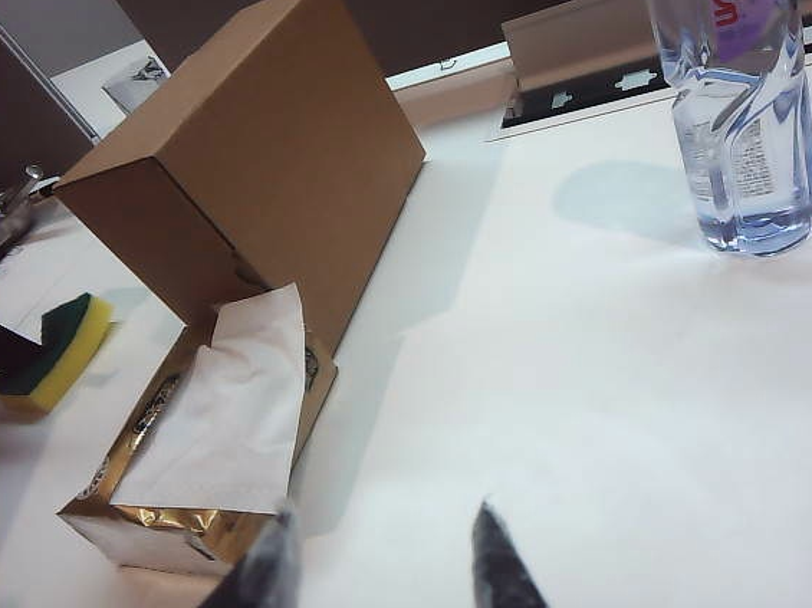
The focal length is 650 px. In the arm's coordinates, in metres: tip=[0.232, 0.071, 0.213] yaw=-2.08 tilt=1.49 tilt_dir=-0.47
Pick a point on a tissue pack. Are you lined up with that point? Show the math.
Tissue pack: pixel (200, 452)
Spot straight below the gripper: below the picture
Offset right in the picture ~ -0.188 m
Offset up in the picture ~ 0.155 m
Picture right, in the arm's axes = (cos(yaw), sin(yaw)) = (cos(-2.08), sin(-2.08)) = (-0.487, -0.873)
Picture up, in the arm's axes = (-sin(yaw), cos(yaw)) = (0.873, -0.487)
Move = offset right * picture right + offset up * picture up = -0.188 * (-0.487, -0.873) + 0.155 * (0.873, -0.487) = (0.227, 0.089) m
Goal = tip + move = (0.232, 0.071) + (0.227, 0.089) = (0.459, 0.160) m
Distance to move = sqrt(0.227**2 + 0.089**2) = 0.244 m
Lined up (within 0.02 m)? 0.244 >= 0.02, so no
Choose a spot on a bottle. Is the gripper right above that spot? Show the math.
Bottle: pixel (732, 92)
Spot straight below the gripper: below the picture
Offset right in the picture ~ 0.108 m
Offset up in the picture ~ 0.232 m
Picture right, in the arm's axes = (cos(yaw), sin(yaw)) = (cos(-2.08), sin(-2.08)) = (-0.487, -0.873)
Picture up, in the arm's axes = (-sin(yaw), cos(yaw)) = (0.873, -0.487)
Move = offset right * picture right + offset up * picture up = 0.108 * (-0.487, -0.873) + 0.232 * (0.873, -0.487) = (0.150, -0.207) m
Goal = tip + move = (0.232, 0.071) + (0.150, -0.207) = (0.382, -0.136) m
Distance to move = sqrt(0.150**2 + (-0.207)**2) = 0.256 m
Lined up (within 0.02 m)? 0.256 >= 0.02, so no
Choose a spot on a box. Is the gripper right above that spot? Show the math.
Box: pixel (256, 193)
Spot straight below the gripper: below the picture
Offset right in the picture ~ -0.150 m
Offset up in the picture ~ 0.281 m
Picture right, in the arm's axes = (cos(yaw), sin(yaw)) = (cos(-2.08), sin(-2.08)) = (-0.487, -0.873)
Picture up, in the arm's axes = (-sin(yaw), cos(yaw)) = (0.873, -0.487)
Move = offset right * picture right + offset up * picture up = -0.150 * (-0.487, -0.873) + 0.281 * (0.873, -0.487) = (0.318, -0.006) m
Goal = tip + move = (0.232, 0.071) + (0.318, -0.006) = (0.550, 0.065) m
Distance to move = sqrt(0.318**2 + (-0.006)**2) = 0.318 m
Lined up (within 0.02 m)? 0.318 >= 0.02, so no
